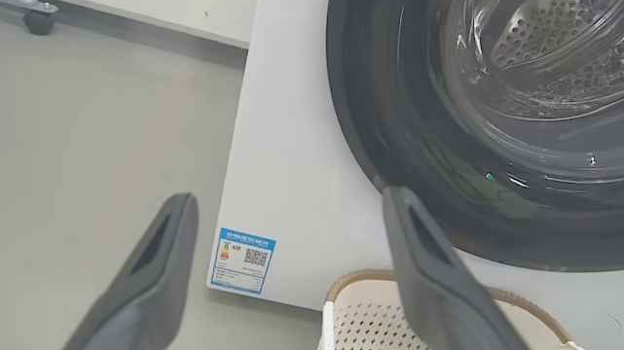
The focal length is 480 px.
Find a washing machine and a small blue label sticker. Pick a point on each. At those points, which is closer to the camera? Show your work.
Washing machine: at (576, 42), depth ≈ 43.2 cm
Small blue label sticker: at (243, 251), depth ≈ 54.9 cm
Compare the depths: 43.2 < 54.9
Closer to the camera: washing machine
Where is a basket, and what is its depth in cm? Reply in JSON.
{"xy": [369, 336], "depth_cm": 56.3}
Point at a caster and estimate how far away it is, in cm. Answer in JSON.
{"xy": [40, 20], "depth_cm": 101.4}
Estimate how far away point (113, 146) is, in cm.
80.3
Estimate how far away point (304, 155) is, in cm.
46.8
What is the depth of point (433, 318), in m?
0.082
